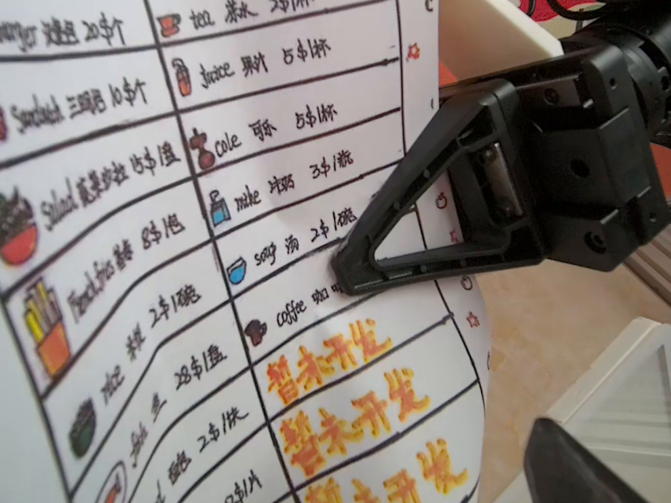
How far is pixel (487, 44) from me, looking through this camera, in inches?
The distance from the camera to pixel (487, 44) is 6 inches.
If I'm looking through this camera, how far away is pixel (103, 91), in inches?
Pixel (103, 91) sits 4 inches from the camera.
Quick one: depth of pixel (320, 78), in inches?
Pixel (320, 78) appears at a camera distance of 5 inches.
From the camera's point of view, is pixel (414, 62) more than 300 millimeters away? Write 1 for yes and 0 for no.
0
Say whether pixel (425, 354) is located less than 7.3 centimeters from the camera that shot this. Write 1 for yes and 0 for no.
0
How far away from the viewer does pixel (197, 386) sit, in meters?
Measured from the camera, pixel (197, 386) is 0.13 meters away.
